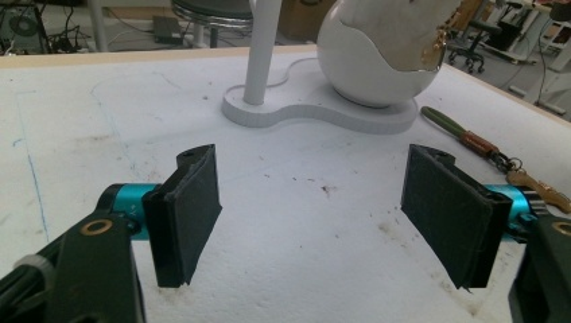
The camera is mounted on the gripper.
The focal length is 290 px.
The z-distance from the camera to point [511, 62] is 350.7 cm.
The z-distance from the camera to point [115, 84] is 28.4 cm.
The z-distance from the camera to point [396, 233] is 21.1 cm.
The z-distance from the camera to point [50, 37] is 155.9 cm.
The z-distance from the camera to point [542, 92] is 229.9 cm.
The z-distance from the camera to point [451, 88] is 49.9 cm.
